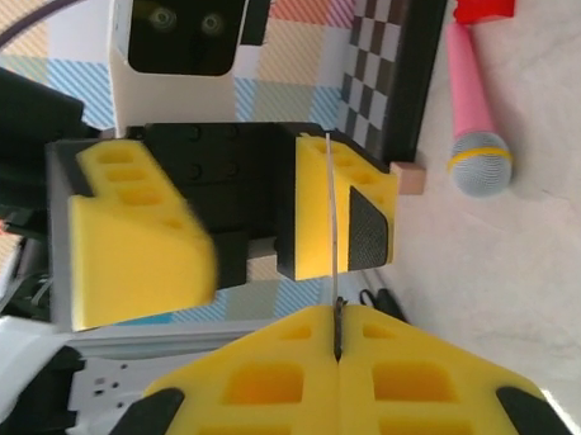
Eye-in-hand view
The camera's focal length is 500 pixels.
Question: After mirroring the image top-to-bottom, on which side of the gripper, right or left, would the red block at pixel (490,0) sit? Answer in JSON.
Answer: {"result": "right"}

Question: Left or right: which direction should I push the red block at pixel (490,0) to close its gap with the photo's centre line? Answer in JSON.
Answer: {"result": "left"}

